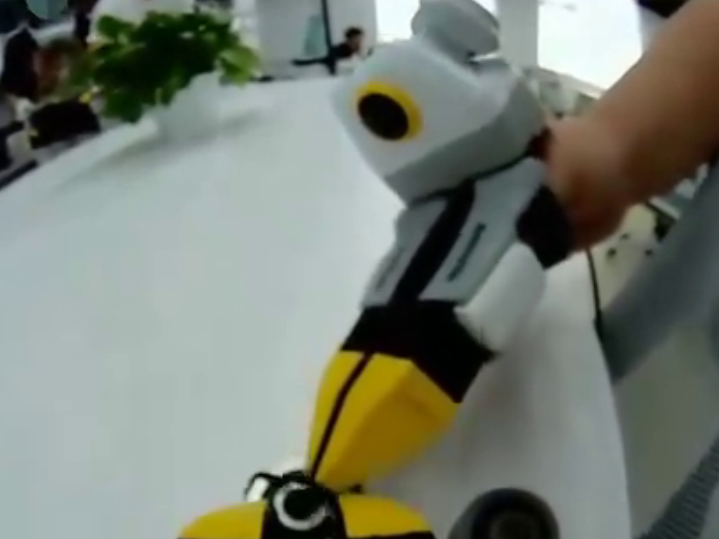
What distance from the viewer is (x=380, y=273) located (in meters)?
0.163

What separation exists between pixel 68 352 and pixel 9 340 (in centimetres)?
8.1

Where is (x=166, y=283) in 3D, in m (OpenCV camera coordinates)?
(-0.140, 0.007, 0.250)

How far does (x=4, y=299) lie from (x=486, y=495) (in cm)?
41.2

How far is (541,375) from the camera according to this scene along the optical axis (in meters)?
0.185

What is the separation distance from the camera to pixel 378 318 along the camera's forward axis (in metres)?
0.136

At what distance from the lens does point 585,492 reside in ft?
0.416

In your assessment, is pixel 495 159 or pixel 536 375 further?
pixel 536 375

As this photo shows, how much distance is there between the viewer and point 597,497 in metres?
0.124

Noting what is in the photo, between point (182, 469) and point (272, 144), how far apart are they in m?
0.514

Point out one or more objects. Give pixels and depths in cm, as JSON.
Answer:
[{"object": "potted plant", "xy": [168, 62], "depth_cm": 53.1}, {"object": "small metal wheel", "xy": [299, 504], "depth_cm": 10.7}]

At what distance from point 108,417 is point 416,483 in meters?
0.156

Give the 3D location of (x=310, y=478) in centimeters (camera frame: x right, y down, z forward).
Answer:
(-1.5, 7.1, 11.4)

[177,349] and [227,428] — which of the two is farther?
[177,349]

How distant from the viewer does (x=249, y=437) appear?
0.151 metres

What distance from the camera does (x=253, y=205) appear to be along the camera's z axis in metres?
0.358

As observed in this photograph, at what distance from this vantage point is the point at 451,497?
0.130 m
